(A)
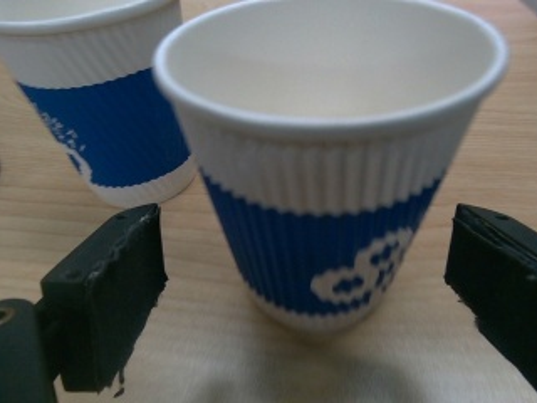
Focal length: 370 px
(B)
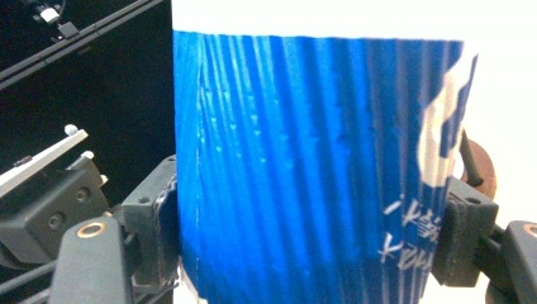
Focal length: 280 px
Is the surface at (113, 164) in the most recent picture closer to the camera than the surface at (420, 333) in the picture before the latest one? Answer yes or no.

No.

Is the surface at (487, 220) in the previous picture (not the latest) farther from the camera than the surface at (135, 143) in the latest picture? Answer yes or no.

No.

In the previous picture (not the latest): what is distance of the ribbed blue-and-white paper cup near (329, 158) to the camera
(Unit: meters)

0.066 m.

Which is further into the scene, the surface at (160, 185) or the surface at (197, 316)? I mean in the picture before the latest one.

The surface at (160, 185).

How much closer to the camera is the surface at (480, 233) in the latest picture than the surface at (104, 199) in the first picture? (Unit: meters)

0.114 m.

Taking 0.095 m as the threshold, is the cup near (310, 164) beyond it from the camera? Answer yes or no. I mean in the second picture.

No.

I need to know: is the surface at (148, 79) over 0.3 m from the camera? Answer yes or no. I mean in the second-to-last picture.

No.

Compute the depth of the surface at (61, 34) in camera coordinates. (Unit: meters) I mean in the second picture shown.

0.896 m.

